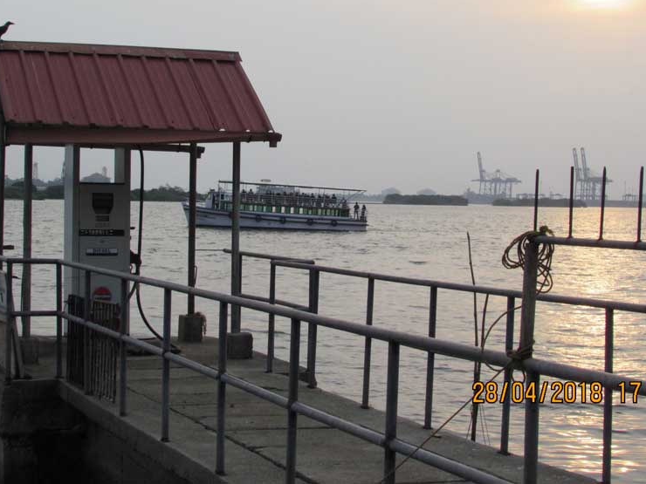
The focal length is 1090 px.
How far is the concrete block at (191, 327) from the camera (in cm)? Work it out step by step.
Edges: (195, 312), (195, 343)
Real span ≈ 31.3 cm
Span in the image = 343 − 312 = 31 px
Distance from the camera = focal length × real span ÷ span in the image = 1090 × 31.3 ÷ 31 = 1100.5 cm
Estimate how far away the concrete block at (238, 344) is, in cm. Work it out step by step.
Edges: (240, 331), (240, 360)
Real span ≈ 26.6 cm
Span in the image = 360 − 331 = 29 px
Distance from the camera = focal length × real span ÷ span in the image = 1090 × 26.6 ÷ 29 = 999.8 cm
